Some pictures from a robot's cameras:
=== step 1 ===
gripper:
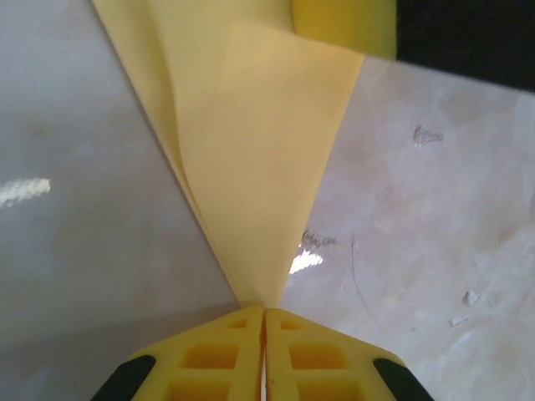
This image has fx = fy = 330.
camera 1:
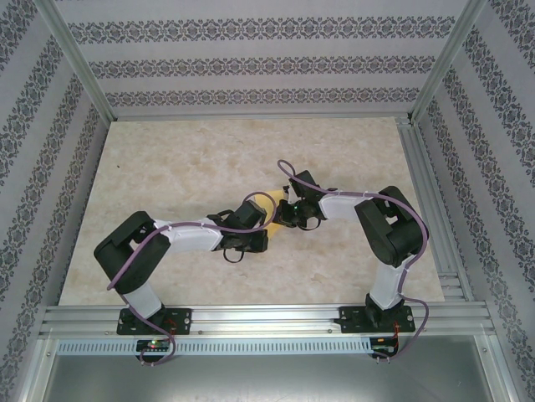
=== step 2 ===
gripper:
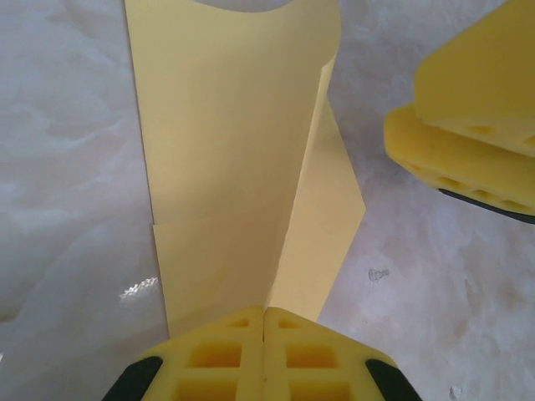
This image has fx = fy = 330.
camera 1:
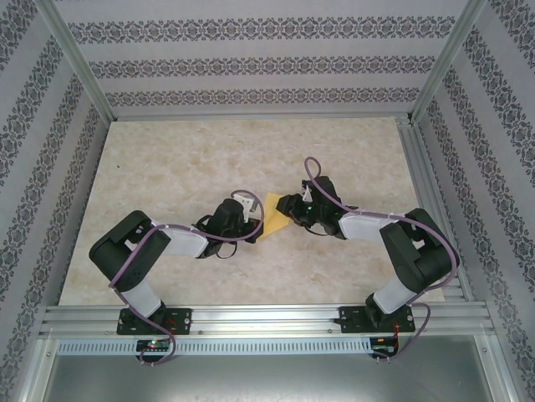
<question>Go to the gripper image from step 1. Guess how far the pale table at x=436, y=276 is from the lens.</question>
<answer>12.3 centimeters.</answer>
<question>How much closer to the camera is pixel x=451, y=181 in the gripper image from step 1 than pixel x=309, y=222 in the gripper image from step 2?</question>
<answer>2.4 centimeters.</answer>
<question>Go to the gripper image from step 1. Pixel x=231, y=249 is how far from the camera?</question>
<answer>8.7 centimeters.</answer>
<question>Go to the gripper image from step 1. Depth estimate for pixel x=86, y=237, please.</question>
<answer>7.4 centimeters.</answer>
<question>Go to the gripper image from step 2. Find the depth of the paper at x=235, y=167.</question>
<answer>13.3 centimeters.</answer>
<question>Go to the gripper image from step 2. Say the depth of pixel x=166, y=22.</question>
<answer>13.4 centimeters.</answer>
